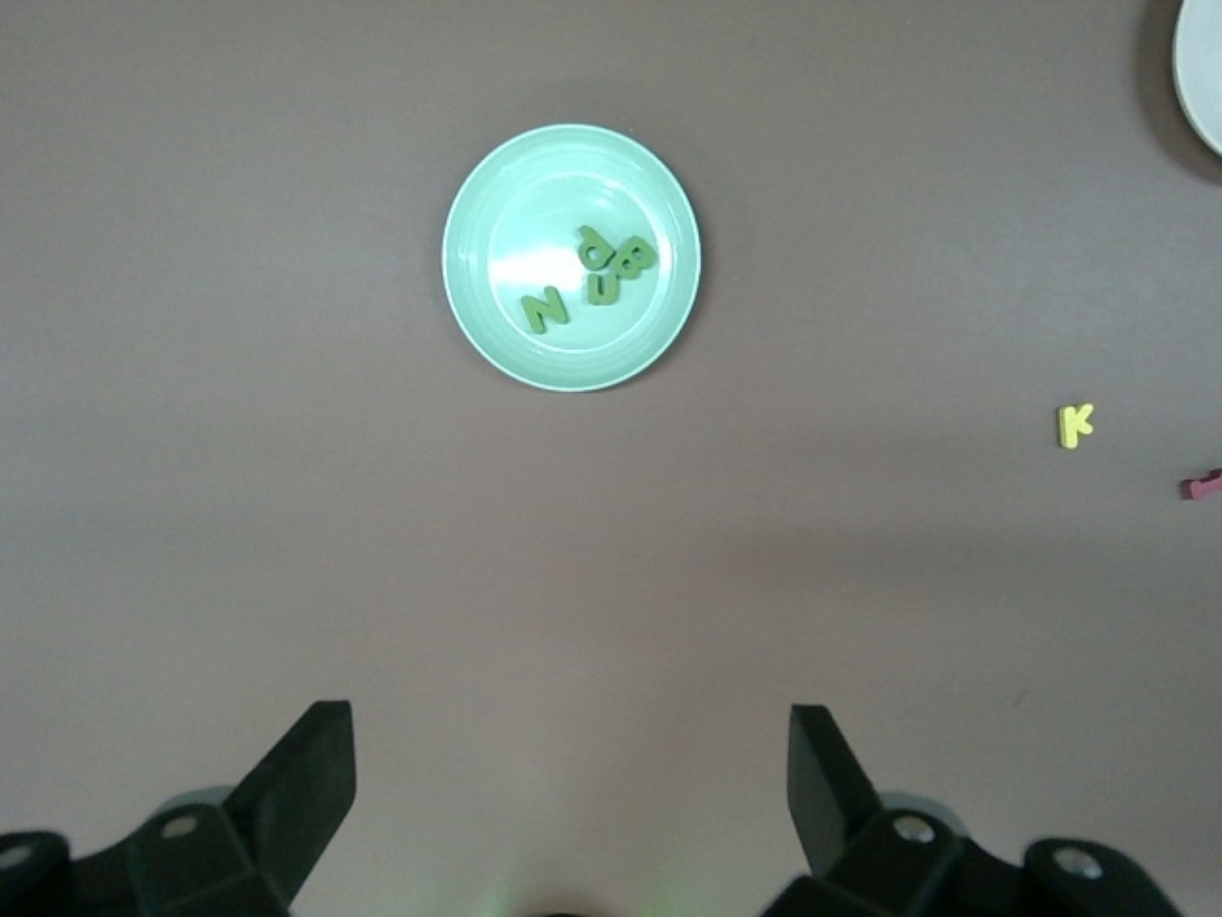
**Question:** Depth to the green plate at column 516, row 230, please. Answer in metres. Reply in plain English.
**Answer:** The green plate at column 516, row 230 sits 0.586 m from the camera.

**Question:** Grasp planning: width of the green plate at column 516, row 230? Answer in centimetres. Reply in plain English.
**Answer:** The green plate at column 516, row 230 measures 20.0 cm across.

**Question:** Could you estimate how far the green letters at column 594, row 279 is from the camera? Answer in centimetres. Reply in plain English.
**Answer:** Relative to the camera, the green letters at column 594, row 279 sits at a depth of 58.6 cm.

